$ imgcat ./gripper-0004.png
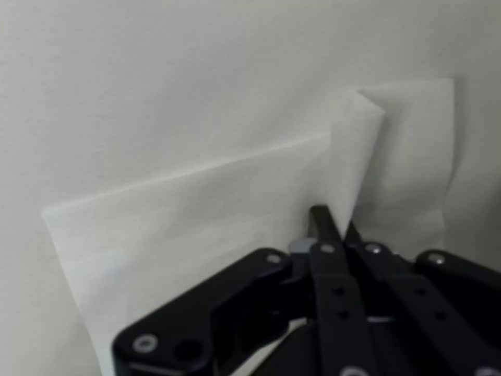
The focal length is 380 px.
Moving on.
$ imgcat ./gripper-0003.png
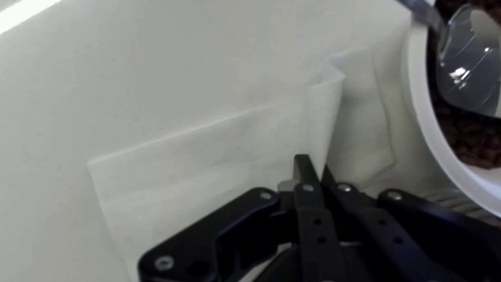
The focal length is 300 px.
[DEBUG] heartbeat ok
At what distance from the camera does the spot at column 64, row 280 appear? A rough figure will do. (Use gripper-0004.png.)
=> 17 cm
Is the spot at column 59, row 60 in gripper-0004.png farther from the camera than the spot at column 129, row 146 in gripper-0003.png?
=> no
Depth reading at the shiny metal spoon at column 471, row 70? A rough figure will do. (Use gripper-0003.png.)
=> 15 cm
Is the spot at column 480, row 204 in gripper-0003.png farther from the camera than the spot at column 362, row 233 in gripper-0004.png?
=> no
